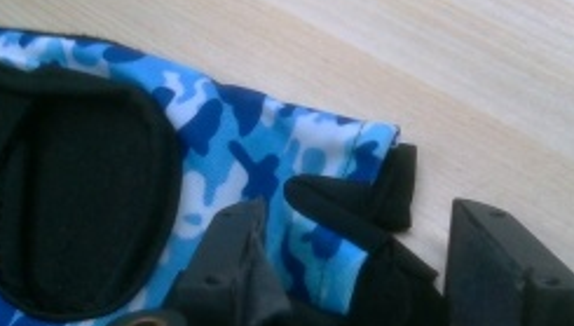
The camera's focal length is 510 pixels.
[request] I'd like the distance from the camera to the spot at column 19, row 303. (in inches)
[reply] 4
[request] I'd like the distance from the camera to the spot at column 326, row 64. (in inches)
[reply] 6
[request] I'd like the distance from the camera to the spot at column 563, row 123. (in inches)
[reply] 5
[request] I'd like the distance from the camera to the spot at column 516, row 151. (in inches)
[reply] 5
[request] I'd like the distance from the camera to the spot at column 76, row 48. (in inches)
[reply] 5
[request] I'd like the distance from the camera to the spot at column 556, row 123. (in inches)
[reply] 5
